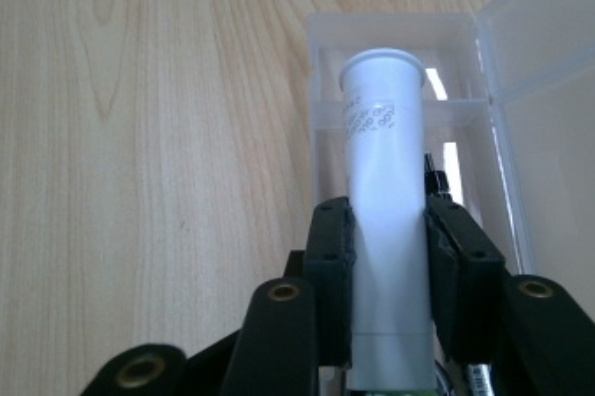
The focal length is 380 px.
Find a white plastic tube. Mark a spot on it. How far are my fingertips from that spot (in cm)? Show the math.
Where the fingertips would meet: at (383, 222), depth: about 11.2 cm
White plastic tube: at (382, 73), depth: about 9.3 cm
Forward = object depth - fingertip depth = 9.3 - 11.2 = -1.9 cm
Right of the fingertips: about -0.2 cm
Down from the fingertips: about -3.8 cm
Straight-line distance = sqrt(forward^2 + right^2 + down^2) = sqrt((-1.9)^2 + (-0.2)^2 + (-3.8)^2) = 4.3 cm
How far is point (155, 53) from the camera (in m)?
0.169
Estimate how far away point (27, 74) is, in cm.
16.2
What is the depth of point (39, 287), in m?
0.137
